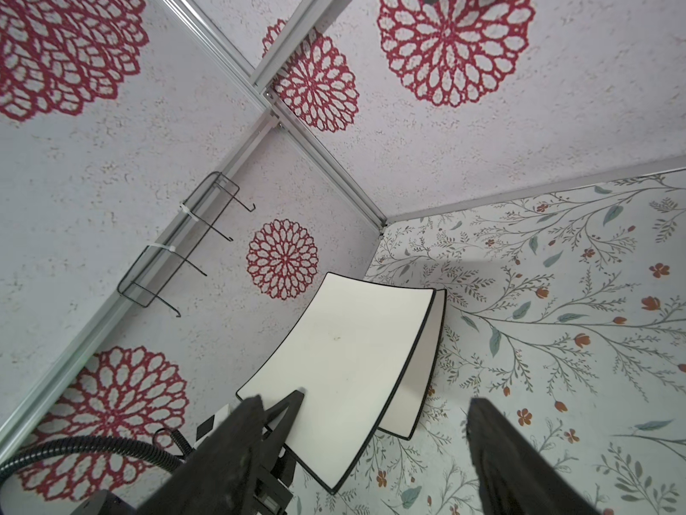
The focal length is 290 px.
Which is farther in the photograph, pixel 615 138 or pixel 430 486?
pixel 615 138

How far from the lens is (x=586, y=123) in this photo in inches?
15.07

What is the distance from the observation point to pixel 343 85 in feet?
1.745

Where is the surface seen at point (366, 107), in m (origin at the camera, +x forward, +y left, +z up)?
(0.545, -0.048, 0.270)

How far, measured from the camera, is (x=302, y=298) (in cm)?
69.1

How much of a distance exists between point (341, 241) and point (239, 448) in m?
0.685

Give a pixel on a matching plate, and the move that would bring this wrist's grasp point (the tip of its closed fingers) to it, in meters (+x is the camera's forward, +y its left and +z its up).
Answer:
(431, 357), offset (0.327, -0.126, -0.090)

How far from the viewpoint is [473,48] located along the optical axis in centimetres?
38.0

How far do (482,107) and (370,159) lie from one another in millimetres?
268

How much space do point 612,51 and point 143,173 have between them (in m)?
0.696

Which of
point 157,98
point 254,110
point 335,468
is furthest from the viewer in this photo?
point 254,110

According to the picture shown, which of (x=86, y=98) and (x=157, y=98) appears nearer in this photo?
(x=86, y=98)

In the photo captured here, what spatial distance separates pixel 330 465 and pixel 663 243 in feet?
1.407

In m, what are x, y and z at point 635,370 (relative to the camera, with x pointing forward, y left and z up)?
(0.264, -0.291, -0.105)

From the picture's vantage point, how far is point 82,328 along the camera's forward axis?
45.5 centimetres

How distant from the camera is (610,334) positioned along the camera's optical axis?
0.963 ft

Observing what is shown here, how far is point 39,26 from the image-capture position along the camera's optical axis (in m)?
0.452

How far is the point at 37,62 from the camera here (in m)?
0.449
